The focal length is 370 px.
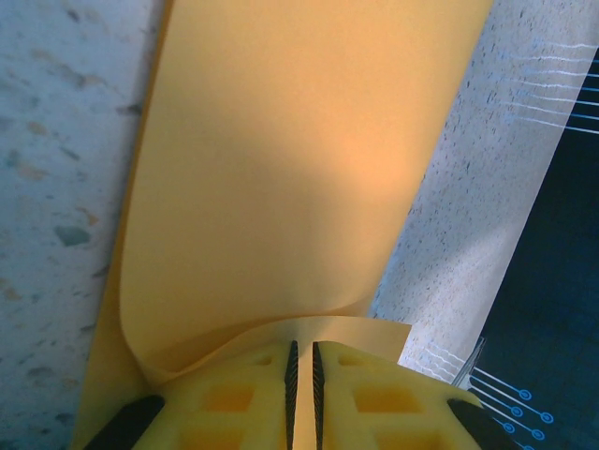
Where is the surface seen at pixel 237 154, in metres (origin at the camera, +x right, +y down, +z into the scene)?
(-0.011, -0.013, 0.066)

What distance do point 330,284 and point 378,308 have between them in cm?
4.9

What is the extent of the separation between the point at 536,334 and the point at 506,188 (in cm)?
43.5

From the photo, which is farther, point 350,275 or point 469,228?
point 469,228

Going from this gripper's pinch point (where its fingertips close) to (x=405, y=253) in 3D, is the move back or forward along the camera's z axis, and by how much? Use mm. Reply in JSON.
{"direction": "forward", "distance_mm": 57}

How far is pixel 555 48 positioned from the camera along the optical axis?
242mm

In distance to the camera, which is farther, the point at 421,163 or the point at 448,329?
the point at 448,329

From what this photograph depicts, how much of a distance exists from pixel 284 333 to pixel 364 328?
0.143 ft

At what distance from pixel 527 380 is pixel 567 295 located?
16.2 cm

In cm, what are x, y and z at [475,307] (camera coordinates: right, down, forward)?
(19.4, 9.2, 39.8)

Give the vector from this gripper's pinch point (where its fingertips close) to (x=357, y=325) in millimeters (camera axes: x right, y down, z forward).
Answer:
(19, 0, 30)

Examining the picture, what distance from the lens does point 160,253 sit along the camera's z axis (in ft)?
0.193

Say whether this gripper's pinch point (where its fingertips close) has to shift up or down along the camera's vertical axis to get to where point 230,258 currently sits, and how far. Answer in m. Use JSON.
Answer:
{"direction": "up", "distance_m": 0.027}

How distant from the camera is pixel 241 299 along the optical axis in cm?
8.0

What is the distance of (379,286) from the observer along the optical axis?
0.140 m

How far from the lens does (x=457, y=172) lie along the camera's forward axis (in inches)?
6.56

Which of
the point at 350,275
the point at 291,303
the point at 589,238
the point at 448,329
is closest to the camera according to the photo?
the point at 291,303

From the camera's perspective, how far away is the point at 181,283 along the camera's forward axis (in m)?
0.065

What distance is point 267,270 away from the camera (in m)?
0.084

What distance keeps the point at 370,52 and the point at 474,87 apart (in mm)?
83

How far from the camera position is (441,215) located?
170 mm

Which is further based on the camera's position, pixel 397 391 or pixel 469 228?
pixel 469 228

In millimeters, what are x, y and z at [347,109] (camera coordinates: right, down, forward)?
(11, -27, 86)

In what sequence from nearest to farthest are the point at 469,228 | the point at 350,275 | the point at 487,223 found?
the point at 350,275 < the point at 469,228 < the point at 487,223

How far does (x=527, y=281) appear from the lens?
1.943ft

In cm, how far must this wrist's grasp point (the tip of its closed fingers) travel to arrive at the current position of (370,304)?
5.0

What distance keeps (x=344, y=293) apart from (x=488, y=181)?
15.3cm
